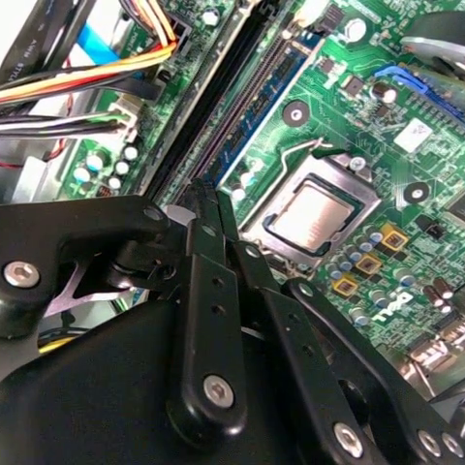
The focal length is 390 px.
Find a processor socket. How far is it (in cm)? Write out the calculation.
Location: (309, 210)
Opposite edges: (271, 251), (348, 170)
Apparent span = sqrt((348 - 271)^2 + (251 - 170)^2) = 112 px
True span ≈ 5.6 cm
Distance = focal length * true span / apparent span = 390 * 5.6 / 112 = 19.5 cm
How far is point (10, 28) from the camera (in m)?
0.174
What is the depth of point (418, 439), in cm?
8.2
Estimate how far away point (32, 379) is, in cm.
6.0
